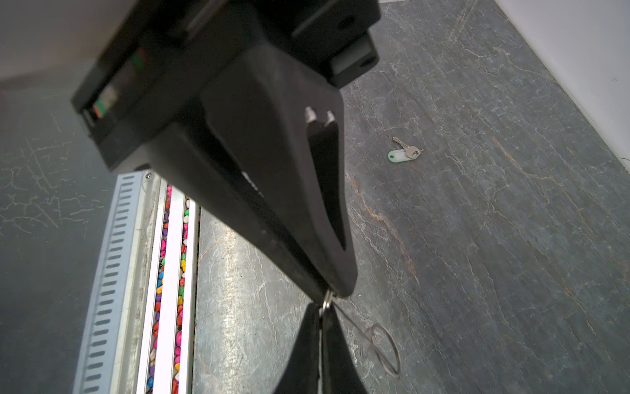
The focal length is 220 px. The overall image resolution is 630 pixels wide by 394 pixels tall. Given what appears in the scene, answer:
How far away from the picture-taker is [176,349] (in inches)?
10.93

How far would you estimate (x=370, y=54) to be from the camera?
0.09 m

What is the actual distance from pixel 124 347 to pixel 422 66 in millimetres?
653

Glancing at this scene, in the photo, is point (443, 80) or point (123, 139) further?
point (443, 80)

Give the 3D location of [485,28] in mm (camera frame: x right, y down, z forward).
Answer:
(389, -352, 515)

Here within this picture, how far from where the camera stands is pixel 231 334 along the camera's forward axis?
27.8cm

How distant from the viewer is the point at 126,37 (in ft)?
0.19

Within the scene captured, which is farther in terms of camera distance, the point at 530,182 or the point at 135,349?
the point at 530,182

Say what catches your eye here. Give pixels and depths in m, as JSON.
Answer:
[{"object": "white-tagged key", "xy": [405, 153], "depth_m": 0.380}]

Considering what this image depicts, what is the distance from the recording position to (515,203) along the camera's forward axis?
1.137 ft

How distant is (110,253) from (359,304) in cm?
35.8

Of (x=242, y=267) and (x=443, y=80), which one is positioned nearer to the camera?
(x=242, y=267)

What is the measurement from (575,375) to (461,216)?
0.20 metres

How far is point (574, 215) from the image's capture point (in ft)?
1.11

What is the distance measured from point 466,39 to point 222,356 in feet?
2.35

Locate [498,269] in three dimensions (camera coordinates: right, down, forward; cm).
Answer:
(25.2, 10.5, 30.9)

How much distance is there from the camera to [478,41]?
19.57 inches

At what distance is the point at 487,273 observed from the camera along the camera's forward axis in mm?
307
